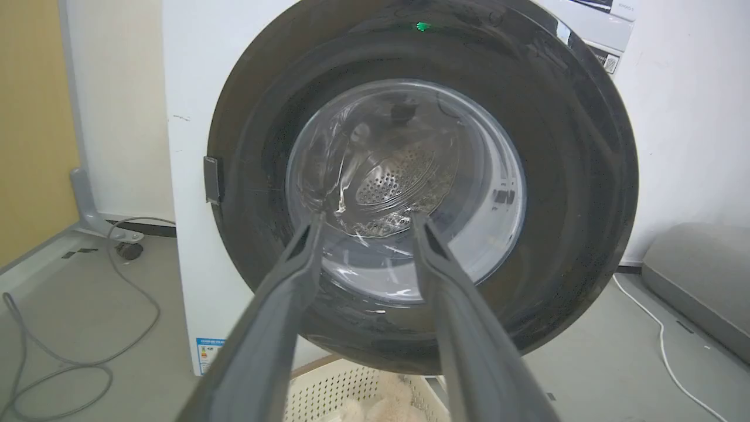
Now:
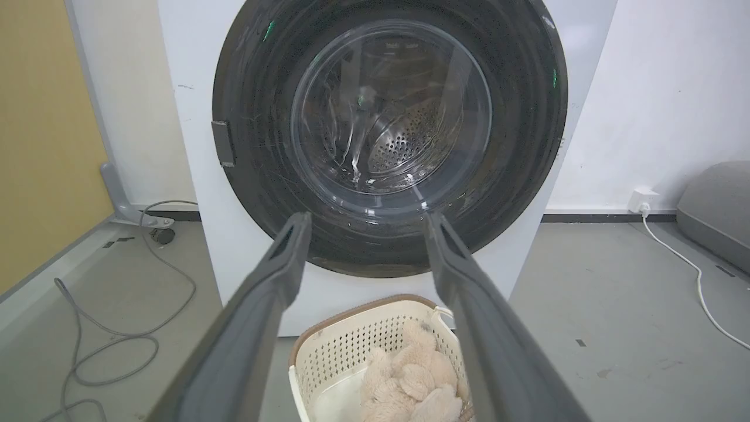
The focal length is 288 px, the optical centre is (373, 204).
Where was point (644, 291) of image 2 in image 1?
[612, 344]
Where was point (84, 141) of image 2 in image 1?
[57, 144]
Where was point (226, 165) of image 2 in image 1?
[212, 203]
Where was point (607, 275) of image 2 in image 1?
[577, 326]
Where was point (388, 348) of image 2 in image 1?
[361, 396]
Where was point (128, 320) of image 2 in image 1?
[80, 346]
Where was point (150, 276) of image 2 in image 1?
[110, 296]
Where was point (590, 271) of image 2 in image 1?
hidden
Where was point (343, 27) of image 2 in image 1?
[352, 80]
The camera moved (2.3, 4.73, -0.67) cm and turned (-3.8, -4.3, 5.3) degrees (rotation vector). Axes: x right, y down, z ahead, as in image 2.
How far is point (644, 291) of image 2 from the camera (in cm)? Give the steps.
Same point in image 1: (612, 344)
Lens distortion: too large to triangulate
Estimated depth: about 88.0 cm
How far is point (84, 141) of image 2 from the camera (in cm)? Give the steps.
Same point in image 1: (57, 144)
Lens distortion: too large to triangulate
Estimated depth: about 82.2 cm
